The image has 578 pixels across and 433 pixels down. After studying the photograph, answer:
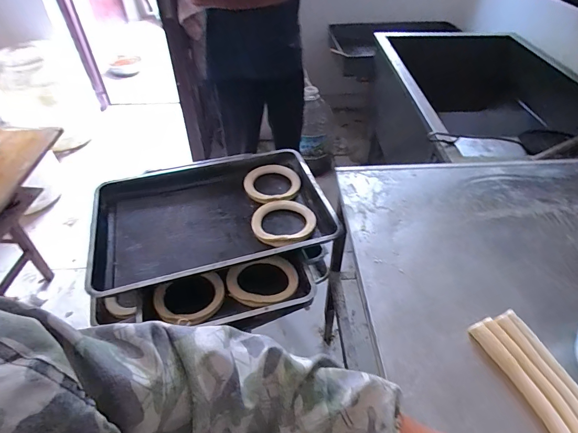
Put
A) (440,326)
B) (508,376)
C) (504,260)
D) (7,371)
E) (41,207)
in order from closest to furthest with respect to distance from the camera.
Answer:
(7,371)
(508,376)
(440,326)
(504,260)
(41,207)

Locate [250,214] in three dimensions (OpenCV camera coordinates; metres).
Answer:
(-0.110, -0.007, 1.002)

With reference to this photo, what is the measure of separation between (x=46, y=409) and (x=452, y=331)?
20.97 inches

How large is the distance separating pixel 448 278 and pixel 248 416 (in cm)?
45.2

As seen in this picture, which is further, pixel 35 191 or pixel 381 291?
pixel 35 191

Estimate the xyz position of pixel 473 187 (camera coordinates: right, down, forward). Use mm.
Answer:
(432, -67, 805)

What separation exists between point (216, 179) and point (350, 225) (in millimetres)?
578

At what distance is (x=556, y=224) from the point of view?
2.353 feet

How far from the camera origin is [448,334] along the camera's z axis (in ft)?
1.77

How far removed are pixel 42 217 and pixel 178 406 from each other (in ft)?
8.64

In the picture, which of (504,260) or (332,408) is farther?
(504,260)

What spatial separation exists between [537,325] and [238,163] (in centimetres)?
92.7

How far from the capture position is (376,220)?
72.6 cm

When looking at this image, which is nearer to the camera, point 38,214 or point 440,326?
point 440,326

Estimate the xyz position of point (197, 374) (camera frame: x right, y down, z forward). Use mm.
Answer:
(-77, 133, 290)

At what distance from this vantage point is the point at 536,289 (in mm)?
607

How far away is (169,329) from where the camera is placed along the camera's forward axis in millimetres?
311

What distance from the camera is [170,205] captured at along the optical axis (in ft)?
3.46

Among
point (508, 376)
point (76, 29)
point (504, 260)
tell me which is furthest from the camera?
point (76, 29)

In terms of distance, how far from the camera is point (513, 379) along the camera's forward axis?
475 mm

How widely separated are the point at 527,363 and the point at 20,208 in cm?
183.9

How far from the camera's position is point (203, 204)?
1.06 meters

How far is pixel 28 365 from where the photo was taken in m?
0.20
